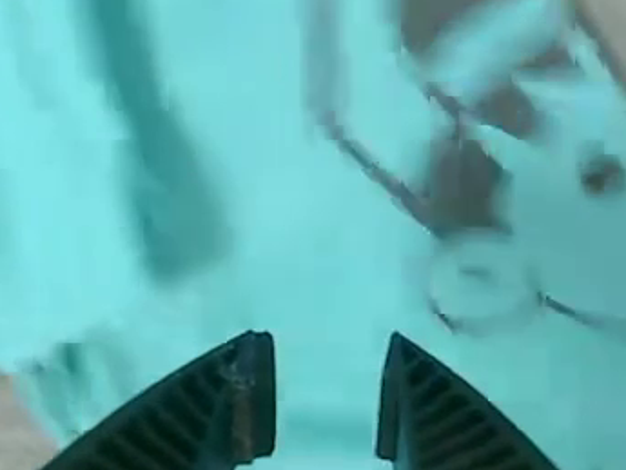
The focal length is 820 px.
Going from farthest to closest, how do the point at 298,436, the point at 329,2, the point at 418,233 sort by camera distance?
the point at 298,436 → the point at 418,233 → the point at 329,2

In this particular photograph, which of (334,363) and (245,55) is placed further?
(334,363)

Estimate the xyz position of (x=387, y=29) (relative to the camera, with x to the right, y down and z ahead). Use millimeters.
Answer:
(15, -41, 165)

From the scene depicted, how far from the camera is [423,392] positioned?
117 mm

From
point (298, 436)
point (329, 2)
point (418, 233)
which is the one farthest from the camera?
point (298, 436)

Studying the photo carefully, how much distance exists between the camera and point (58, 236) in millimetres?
185

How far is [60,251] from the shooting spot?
187mm

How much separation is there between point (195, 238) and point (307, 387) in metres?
0.05

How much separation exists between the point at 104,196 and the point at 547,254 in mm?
100

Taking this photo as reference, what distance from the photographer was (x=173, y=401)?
0.366ft

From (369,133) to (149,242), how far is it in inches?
2.17

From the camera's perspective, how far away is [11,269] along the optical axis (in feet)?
0.62

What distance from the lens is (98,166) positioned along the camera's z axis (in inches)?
6.99

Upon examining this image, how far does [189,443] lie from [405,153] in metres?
0.09

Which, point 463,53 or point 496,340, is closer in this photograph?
point 463,53

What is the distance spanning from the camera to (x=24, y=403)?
0.20 m

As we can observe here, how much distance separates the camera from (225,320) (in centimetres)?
19.4

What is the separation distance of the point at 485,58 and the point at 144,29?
0.228 ft

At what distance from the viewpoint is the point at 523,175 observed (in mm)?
177

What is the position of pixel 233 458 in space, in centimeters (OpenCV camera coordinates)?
(-1.1, 3.2, 11.7)

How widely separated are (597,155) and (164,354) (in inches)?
4.33

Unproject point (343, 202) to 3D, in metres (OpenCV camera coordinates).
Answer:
(0.007, -0.007, 0.181)
